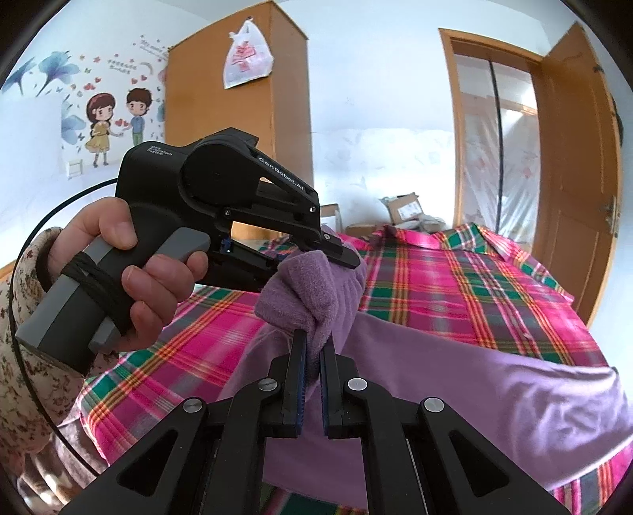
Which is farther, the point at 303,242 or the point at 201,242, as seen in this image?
the point at 303,242

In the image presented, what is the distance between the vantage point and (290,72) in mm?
1049

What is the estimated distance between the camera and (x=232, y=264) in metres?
0.187

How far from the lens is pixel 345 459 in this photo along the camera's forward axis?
0.150 m

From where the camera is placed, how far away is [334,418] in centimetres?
6.5

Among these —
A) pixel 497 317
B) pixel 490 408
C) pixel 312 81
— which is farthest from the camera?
pixel 312 81

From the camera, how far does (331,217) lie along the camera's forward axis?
1.577 m

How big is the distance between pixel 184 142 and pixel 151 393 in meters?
1.446

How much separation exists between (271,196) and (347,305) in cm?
8.8

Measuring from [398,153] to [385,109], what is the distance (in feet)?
1.027

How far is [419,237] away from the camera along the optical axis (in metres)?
0.608

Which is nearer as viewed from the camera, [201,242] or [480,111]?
[201,242]

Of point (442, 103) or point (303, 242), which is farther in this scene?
point (442, 103)

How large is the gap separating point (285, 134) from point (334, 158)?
48.8 cm

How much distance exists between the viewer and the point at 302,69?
117.9 cm

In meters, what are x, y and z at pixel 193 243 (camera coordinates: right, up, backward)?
(-0.071, 0.017, -0.128)

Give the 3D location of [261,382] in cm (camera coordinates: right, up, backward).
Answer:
(-1.9, -3.8, -7.8)

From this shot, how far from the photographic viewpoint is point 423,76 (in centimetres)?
107.3

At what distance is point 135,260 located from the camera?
0.315 ft

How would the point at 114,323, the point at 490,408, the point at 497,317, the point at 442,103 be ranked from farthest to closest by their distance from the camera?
1. the point at 442,103
2. the point at 497,317
3. the point at 490,408
4. the point at 114,323

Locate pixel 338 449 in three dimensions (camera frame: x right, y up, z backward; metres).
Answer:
(0.019, -0.143, -0.159)

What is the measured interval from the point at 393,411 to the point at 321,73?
185.9 cm

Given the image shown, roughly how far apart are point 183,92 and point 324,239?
1.585 m
